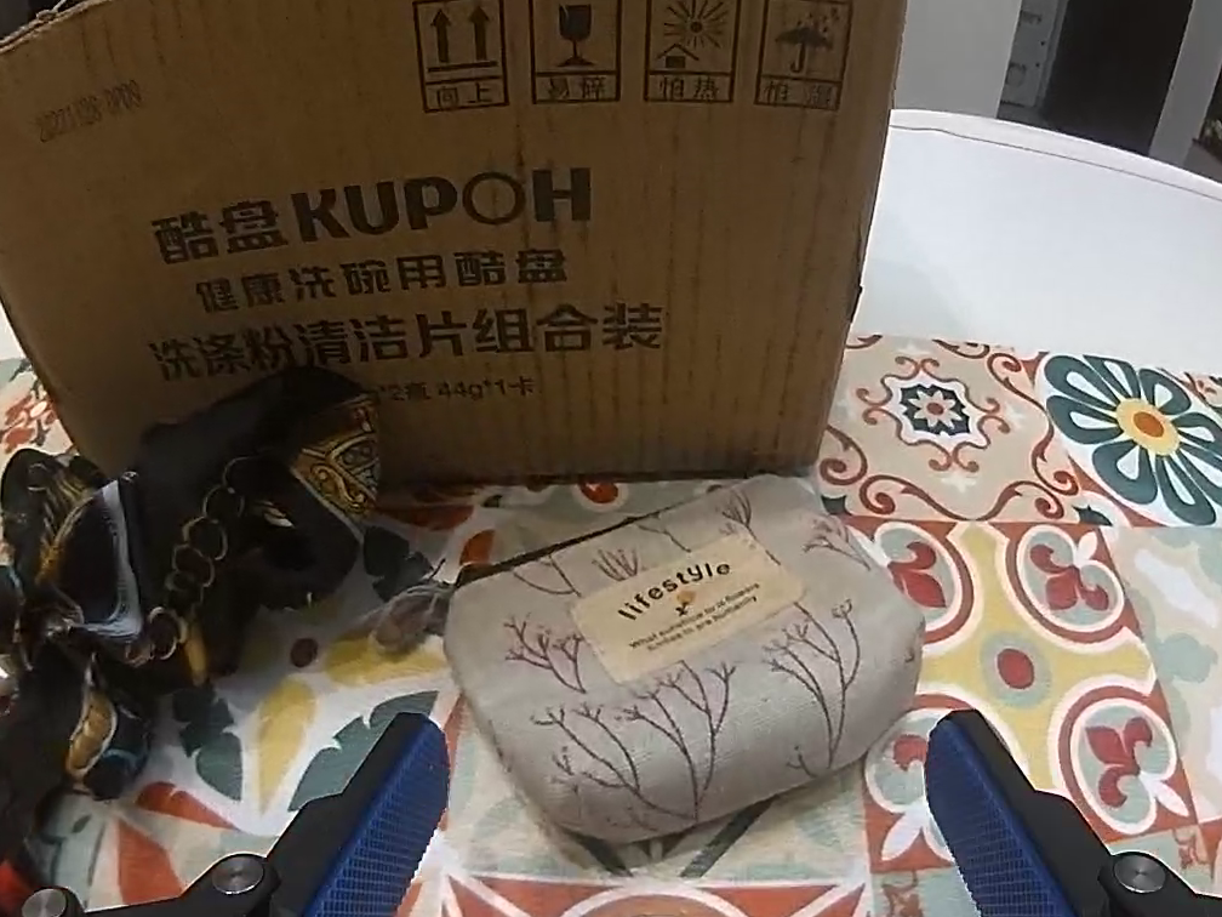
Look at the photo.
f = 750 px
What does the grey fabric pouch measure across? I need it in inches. Close to 3.6 inches.
